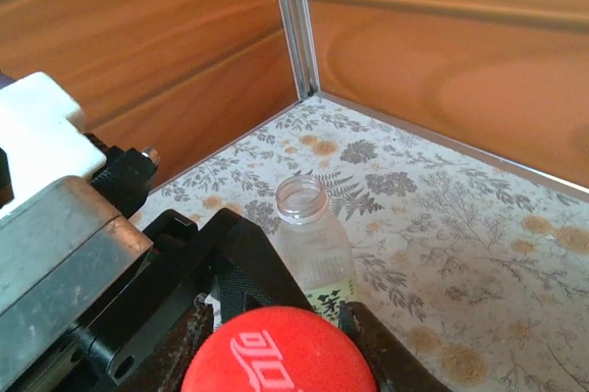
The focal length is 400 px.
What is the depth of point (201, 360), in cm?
6.6
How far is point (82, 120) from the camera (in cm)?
9.7
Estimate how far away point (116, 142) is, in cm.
67.1
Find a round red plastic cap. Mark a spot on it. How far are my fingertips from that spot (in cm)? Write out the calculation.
Where the fingertips would meet: pixel (274, 324), depth ≈ 9.6 cm
Round red plastic cap: pixel (277, 371), depth ≈ 6.4 cm
Ahead = object depth - fingertip depth = 6.4 - 9.6 = -3.2 cm
Right of the fingertips ≈ 0.0 cm
Down from the fingertips ≈ -0.3 cm
Total distance = √(ahead² + right² + down²) = √((-3.2)² + 0.0² + (-0.3)²) = 3.2 cm
